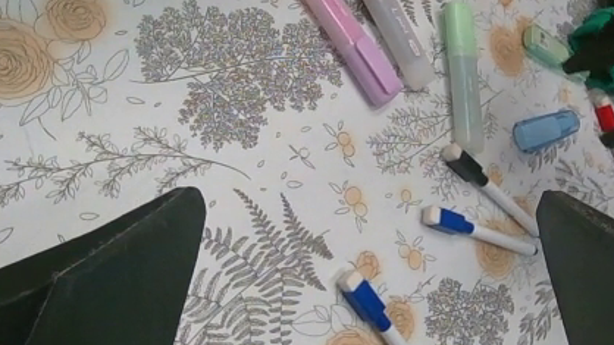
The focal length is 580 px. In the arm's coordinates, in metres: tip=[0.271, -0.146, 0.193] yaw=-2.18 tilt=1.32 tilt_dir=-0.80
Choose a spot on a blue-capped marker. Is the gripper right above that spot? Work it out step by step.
Blue-capped marker: at (394, 339)
Where the gripper would land: (159, 275)
Error right in the image: about 0.138 m
Error up in the image: about -0.027 m
Image right, in the arm's axes = (cos(yaw), sin(yaw)) = (cos(-2.18), sin(-2.18)) = (-0.572, -0.820)
Image up, in the arm's axes = (-sin(yaw), cos(yaw)) = (0.820, -0.572)
Move = error right * image right + error up * image up = 0.138 * (-0.572, -0.820) + (-0.027) * (0.820, -0.572) = (-0.101, -0.098) m
Target = tip + move = (0.271, -0.146) + (-0.101, -0.098) = (0.170, -0.244) m
Distance to move = sqrt((-0.101)^2 + (-0.098)^2) = 0.141 m
Lined up (within 0.02 m)? 0.141 >= 0.02, so no
